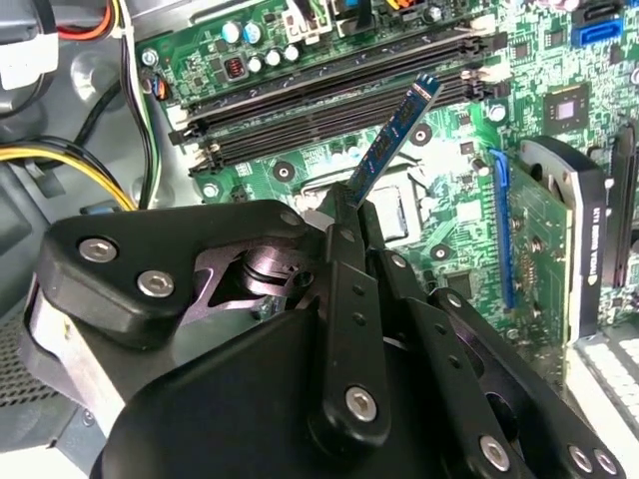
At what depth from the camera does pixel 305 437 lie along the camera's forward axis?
63mm

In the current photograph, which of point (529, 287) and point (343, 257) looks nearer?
point (343, 257)

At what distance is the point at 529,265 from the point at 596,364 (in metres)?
0.108

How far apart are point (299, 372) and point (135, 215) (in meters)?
0.049

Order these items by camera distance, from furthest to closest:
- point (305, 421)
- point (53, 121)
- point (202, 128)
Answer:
point (53, 121), point (202, 128), point (305, 421)

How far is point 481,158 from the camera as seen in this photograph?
0.211m

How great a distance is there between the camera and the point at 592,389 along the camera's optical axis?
0.235 m

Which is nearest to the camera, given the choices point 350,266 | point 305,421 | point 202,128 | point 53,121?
point 305,421

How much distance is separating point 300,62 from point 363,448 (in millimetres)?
173

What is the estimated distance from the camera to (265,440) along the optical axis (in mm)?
60

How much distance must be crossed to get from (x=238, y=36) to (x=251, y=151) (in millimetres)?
55

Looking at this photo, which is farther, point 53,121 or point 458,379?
point 53,121

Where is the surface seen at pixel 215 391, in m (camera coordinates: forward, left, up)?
(0.064, 0.017, -0.025)

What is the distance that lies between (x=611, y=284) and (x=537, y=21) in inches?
6.38

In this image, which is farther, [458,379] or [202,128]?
[202,128]

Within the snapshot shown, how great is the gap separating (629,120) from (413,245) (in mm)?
126

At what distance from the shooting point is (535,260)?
7.40 inches

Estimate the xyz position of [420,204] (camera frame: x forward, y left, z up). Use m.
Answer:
(0.222, -0.057, 0.018)

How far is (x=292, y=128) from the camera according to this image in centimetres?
20.2

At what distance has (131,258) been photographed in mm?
75

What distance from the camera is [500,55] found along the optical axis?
0.186m

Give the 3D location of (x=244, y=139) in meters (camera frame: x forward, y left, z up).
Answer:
(0.206, 0.039, 0.051)

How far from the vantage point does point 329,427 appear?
0.061 metres
